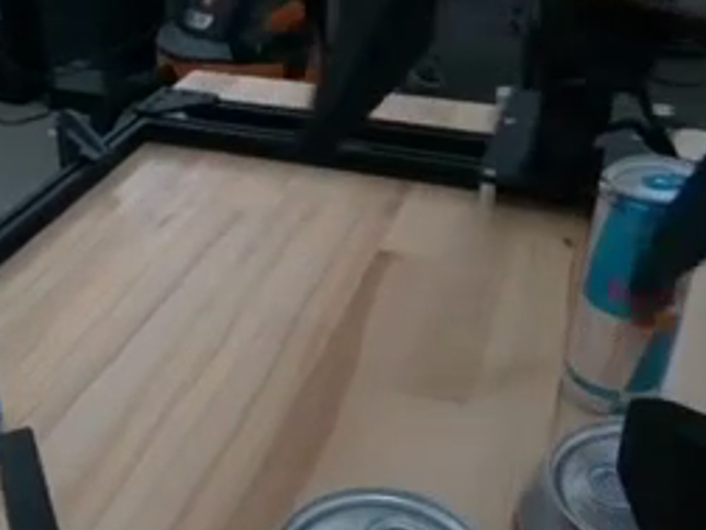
Between the spot at pixel x=99, y=256 and the spot at pixel x=396, y=304, how far is it in m? Format: JSON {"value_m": 0.219}
Depth order question: does the spot at pixel x=396, y=304 come after the spot at pixel x=9, y=127 going away from the camera? Format: JSON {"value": false}
Compare the spot at pixel x=68, y=200 with the spot at pixel x=49, y=23: which one is closer to the camera? Format: JSON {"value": "spot at pixel x=68, y=200"}
What's the distance to the spot at pixel x=37, y=276 from the camera position in m? Format: JSON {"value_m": 0.622}
